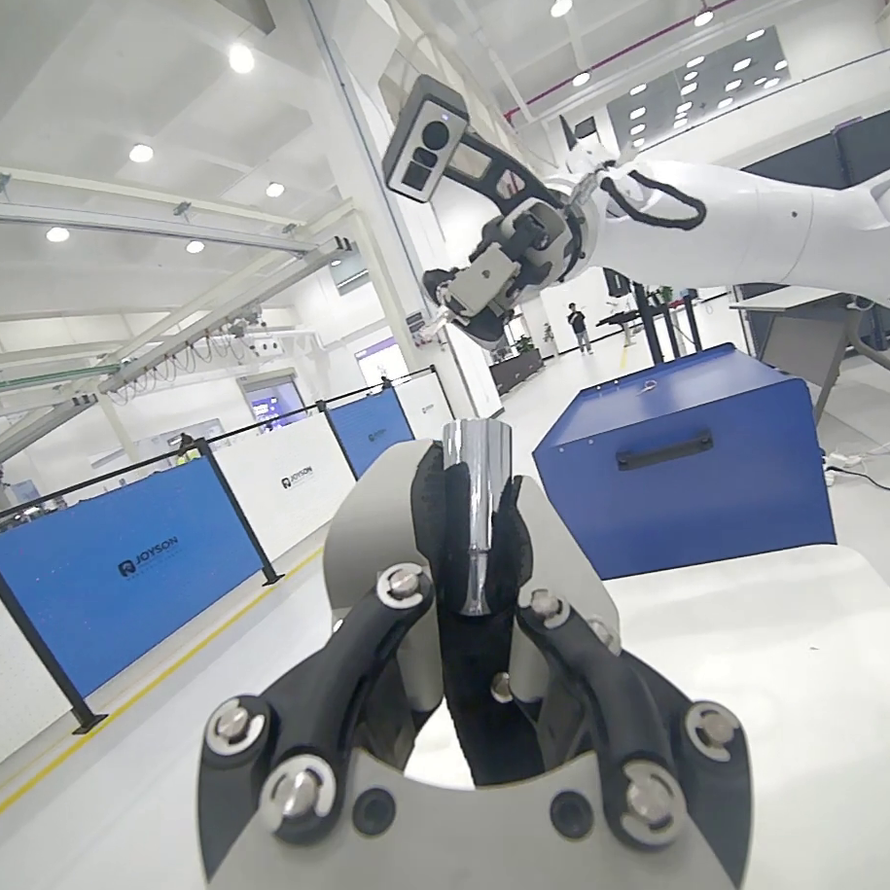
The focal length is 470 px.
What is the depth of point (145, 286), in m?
5.463
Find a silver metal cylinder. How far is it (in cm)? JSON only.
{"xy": [479, 444], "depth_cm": 12.3}
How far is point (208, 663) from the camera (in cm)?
253.2
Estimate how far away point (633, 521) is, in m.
0.761
